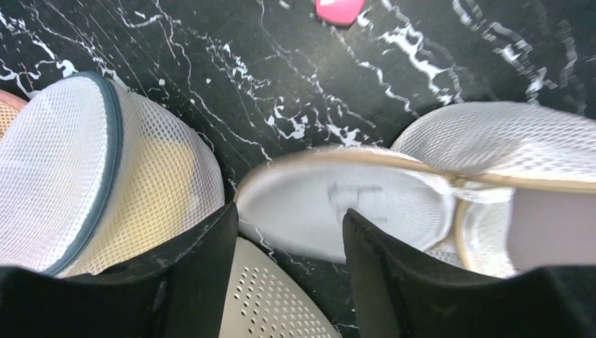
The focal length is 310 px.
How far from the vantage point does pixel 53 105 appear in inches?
9.26

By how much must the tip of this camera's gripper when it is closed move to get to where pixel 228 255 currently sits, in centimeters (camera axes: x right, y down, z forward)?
(-2.5, 1.6, -2.1)

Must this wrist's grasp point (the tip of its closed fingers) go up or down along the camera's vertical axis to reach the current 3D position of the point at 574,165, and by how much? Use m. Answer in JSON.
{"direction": "up", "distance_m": 0.022}

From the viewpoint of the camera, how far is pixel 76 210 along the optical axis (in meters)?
0.195

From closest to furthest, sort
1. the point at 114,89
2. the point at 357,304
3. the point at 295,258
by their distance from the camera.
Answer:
the point at 357,304
the point at 114,89
the point at 295,258

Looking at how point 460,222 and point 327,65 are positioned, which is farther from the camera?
point 327,65

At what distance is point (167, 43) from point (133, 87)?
0.058 metres

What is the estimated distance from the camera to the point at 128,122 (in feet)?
0.711

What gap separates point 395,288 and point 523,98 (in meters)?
0.304

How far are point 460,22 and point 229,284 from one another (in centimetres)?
30.6

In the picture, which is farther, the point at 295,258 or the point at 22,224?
the point at 295,258

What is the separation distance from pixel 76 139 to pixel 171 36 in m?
0.141

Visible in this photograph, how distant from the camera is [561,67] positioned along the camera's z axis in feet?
0.896

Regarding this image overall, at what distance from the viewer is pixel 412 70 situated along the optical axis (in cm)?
28.4

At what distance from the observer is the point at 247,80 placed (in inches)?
11.76

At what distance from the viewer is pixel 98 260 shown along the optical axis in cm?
23.5

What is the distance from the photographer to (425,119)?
275 mm

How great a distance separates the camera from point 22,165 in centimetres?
23.5

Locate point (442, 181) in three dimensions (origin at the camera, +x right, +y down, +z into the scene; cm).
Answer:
(8.8, 0.6, 17.8)

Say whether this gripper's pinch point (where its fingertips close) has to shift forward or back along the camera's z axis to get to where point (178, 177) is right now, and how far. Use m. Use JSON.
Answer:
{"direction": "forward", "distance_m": 0.104}

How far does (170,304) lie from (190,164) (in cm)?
20.3

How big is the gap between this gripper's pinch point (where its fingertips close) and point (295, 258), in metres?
0.213

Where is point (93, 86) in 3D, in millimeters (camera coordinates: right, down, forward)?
(-145, -62, 219)

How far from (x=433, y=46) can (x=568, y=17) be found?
0.114 meters

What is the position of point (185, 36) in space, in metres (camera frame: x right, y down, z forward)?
(-0.104, -0.131, 0.292)

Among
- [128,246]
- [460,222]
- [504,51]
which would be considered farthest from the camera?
[504,51]

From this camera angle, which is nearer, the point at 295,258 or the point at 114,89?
the point at 114,89
